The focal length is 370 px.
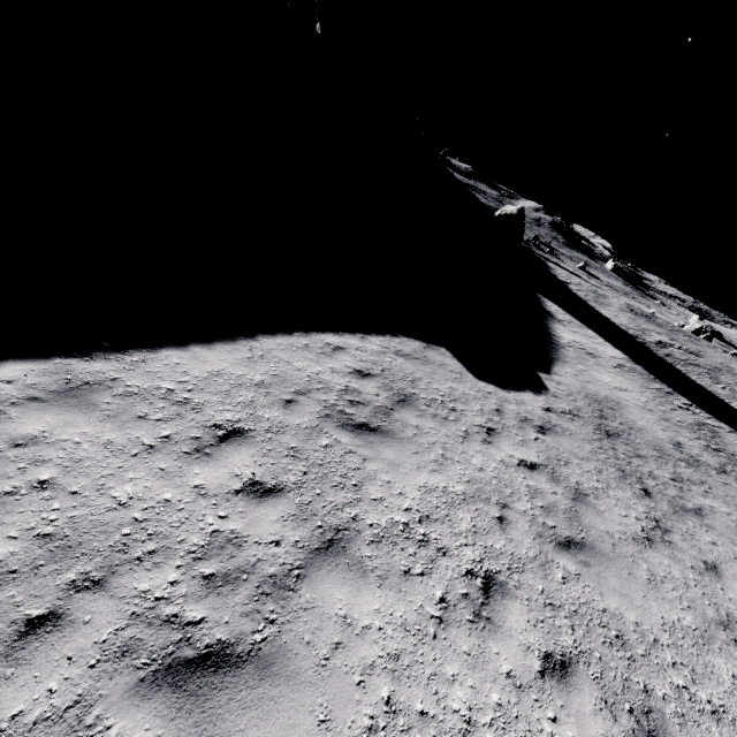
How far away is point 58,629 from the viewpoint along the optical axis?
300cm

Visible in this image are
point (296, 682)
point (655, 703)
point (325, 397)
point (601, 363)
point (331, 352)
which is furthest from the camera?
point (601, 363)

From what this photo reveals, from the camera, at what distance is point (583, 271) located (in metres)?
64.8

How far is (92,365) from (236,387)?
211 centimetres

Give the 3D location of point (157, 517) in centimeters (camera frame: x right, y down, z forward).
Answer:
(-232, 163, 404)

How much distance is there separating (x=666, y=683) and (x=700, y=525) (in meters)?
5.99

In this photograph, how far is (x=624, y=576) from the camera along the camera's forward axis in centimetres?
620

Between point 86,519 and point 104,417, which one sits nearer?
point 86,519

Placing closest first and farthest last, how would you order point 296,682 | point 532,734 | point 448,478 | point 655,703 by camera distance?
point 296,682 → point 532,734 → point 655,703 → point 448,478

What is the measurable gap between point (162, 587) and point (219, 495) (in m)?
1.16

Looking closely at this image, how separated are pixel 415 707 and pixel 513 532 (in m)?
3.22

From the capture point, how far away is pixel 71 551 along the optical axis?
3492 millimetres

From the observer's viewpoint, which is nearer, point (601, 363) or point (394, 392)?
point (394, 392)

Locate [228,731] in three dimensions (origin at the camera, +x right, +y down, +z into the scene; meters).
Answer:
(-1.09, 2.82, 2.87)

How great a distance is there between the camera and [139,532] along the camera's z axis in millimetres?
3848

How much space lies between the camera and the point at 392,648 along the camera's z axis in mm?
3803

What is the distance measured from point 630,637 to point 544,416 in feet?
20.7

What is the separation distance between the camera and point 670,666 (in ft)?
16.5

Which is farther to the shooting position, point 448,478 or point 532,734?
point 448,478

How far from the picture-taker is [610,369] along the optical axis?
19094 millimetres

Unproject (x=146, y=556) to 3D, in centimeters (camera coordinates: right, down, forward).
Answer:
(-221, 188, 368)

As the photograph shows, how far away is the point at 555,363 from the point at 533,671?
14.2m

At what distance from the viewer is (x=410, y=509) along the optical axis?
18.2 feet
